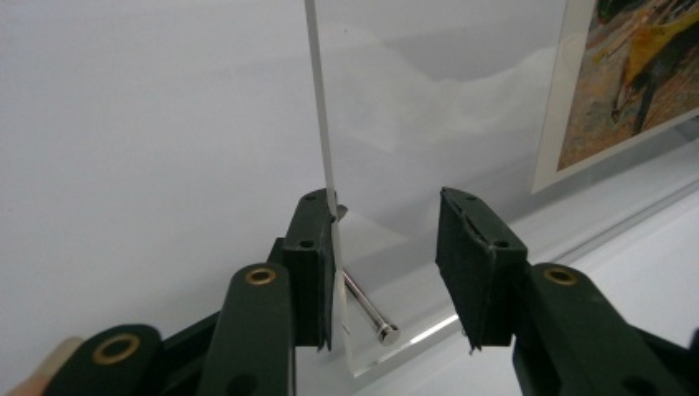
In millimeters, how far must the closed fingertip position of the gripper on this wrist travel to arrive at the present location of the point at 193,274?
90

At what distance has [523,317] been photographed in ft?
0.23

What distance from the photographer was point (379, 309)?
151mm

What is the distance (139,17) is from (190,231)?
19.4 cm

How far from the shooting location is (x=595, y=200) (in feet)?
0.72

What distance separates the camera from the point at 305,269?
0.251 ft

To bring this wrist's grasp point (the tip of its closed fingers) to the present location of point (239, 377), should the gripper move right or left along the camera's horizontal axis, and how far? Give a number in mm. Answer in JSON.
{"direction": "left", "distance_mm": 26}

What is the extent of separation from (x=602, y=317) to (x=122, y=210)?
0.18 metres

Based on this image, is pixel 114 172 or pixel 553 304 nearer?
pixel 553 304

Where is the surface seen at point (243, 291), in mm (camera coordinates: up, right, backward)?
(-18, -20, -67)

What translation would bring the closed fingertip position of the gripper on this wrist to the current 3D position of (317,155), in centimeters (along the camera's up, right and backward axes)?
(3.0, -2.8, -9.0)

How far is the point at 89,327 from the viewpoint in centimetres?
13.3

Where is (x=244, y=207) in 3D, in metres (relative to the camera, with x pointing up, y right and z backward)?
(-0.005, -0.051, -0.176)

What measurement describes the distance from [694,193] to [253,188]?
27.9 cm

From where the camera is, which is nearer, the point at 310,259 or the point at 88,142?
the point at 310,259

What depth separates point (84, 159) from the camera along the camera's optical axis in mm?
179

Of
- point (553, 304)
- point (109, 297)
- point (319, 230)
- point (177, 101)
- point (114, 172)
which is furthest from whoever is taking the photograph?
point (177, 101)

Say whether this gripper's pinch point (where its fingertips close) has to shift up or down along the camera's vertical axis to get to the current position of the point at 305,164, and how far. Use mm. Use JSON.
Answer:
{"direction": "up", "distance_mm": 25}

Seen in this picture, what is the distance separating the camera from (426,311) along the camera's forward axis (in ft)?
0.51

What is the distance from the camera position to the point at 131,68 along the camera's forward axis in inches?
8.87

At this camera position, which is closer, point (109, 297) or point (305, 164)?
point (109, 297)

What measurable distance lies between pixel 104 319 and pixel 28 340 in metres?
0.02

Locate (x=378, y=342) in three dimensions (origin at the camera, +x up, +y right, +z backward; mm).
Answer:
(-57, 12, -139)

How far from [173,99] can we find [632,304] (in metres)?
0.27

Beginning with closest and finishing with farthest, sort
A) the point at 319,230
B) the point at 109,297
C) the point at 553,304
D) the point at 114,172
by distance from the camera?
the point at 553,304
the point at 319,230
the point at 109,297
the point at 114,172

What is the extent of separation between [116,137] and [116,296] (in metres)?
0.09

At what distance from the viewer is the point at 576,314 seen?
2.37 inches
